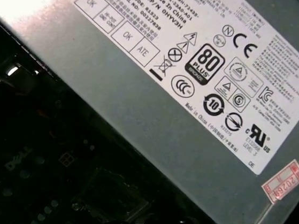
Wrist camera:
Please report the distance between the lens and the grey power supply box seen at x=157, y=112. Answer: 63 millimeters
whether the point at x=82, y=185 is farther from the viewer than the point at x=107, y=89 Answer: yes
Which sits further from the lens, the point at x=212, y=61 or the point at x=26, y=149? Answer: the point at x=26, y=149
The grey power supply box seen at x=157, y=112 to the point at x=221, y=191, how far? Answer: 31 millimeters
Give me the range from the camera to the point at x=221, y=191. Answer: 62 millimeters
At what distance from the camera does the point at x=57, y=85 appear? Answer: 203 millimeters
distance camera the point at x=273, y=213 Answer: 64 millimeters
